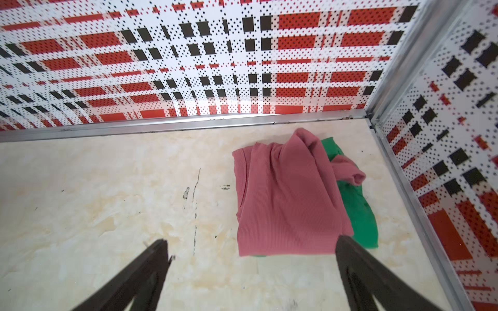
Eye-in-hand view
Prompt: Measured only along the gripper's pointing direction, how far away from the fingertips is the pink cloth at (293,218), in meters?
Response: 0.093 m

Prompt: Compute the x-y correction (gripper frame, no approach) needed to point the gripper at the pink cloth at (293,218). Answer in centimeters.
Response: right by 5.2 cm and down by 7.5 cm

